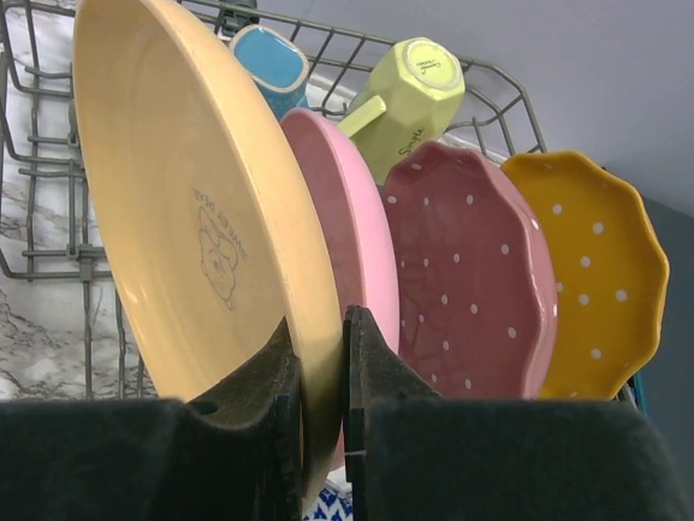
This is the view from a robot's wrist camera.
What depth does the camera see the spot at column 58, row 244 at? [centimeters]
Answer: 31
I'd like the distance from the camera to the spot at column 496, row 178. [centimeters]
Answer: 25
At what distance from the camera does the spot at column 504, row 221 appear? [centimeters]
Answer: 25
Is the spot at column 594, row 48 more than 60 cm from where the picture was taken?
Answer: No.
